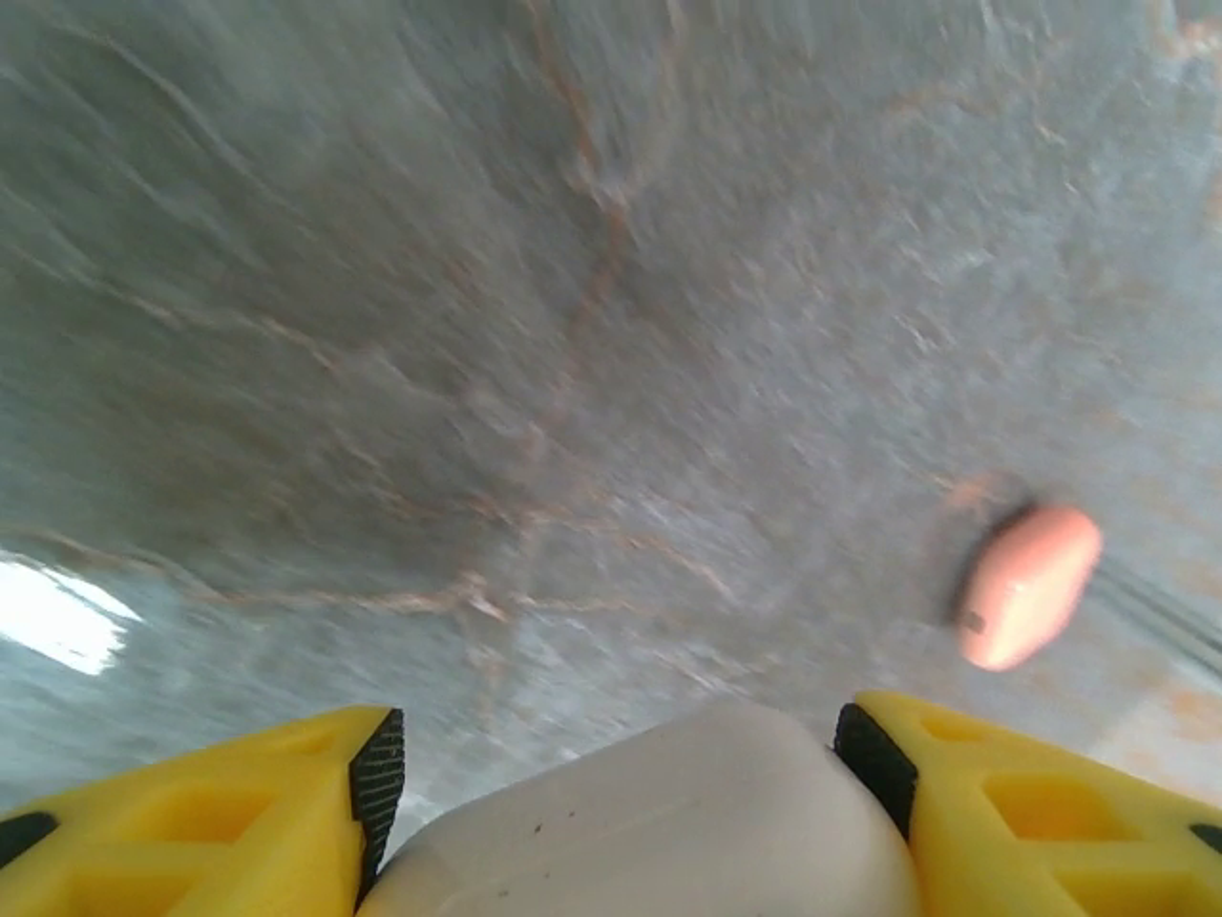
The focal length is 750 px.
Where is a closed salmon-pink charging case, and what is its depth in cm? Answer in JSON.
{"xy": [1028, 583], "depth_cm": 22.7}
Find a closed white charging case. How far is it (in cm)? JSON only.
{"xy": [650, 820], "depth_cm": 6.9}
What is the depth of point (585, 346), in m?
0.11
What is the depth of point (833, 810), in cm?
7.0
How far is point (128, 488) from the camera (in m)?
0.09
